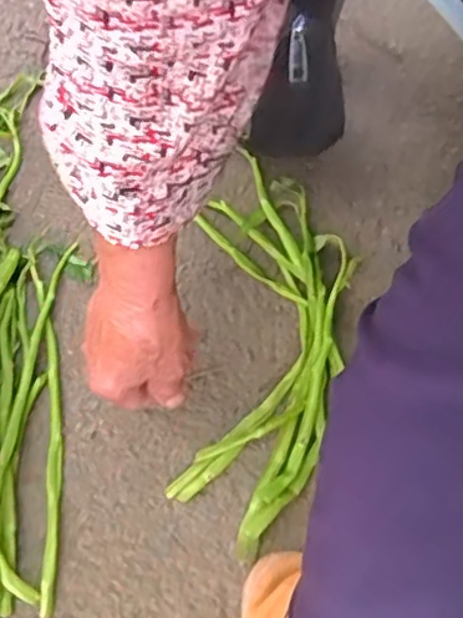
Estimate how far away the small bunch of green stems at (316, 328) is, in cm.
55.8
